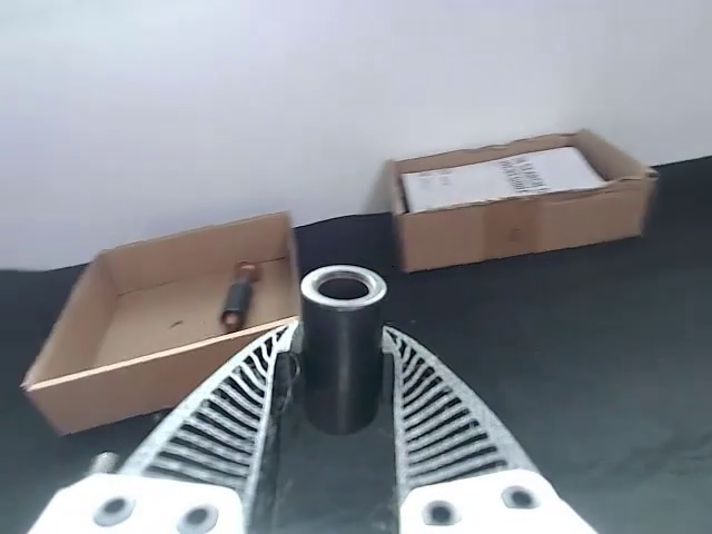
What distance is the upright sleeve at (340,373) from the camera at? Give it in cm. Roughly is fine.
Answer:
Roughly 12 centimetres from the viewpoint.
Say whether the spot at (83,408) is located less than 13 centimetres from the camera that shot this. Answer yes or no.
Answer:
No
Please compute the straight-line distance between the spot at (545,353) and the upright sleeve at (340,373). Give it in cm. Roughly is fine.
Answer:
They're about 23 centimetres apart.
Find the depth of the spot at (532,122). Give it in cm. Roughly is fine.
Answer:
The depth is 44 centimetres.
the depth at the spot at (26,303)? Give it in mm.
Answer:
Looks like 448 millimetres.
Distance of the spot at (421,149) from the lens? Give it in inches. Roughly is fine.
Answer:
That's 18 inches.
